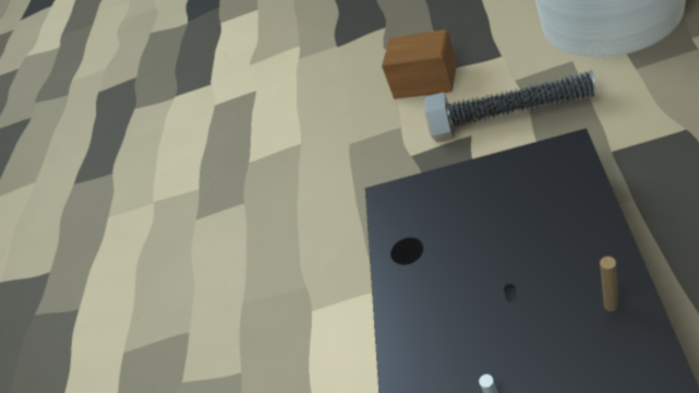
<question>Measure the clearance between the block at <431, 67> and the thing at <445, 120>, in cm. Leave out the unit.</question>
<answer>2</answer>
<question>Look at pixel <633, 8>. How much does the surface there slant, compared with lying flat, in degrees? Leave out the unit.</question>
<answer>87</answer>
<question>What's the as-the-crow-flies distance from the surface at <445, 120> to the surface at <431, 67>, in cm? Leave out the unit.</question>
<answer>5</answer>
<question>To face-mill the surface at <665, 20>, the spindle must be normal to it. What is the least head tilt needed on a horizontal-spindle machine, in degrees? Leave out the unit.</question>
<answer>5</answer>
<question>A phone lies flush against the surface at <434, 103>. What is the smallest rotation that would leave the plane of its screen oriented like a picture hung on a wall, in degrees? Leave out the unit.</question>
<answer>90</answer>
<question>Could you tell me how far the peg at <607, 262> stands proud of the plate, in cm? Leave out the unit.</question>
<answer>3</answer>
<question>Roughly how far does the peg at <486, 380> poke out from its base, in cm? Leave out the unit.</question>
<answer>1</answer>
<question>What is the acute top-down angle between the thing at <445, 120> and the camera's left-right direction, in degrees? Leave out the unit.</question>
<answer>3</answer>
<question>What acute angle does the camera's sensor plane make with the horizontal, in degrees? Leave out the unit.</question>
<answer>47</answer>
